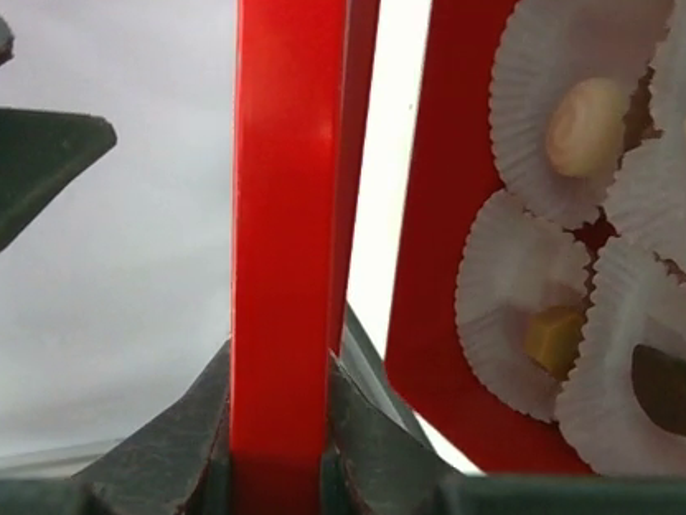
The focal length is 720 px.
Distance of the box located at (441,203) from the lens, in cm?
It's about 31.2 centimeters away.
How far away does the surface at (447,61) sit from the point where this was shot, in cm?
About 29.6 centimeters.
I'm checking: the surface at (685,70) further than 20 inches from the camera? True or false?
False.
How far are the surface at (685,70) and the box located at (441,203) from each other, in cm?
10.5 centimeters or so.
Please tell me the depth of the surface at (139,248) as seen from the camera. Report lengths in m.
Close to 0.585 meters.
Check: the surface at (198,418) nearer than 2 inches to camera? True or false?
False.
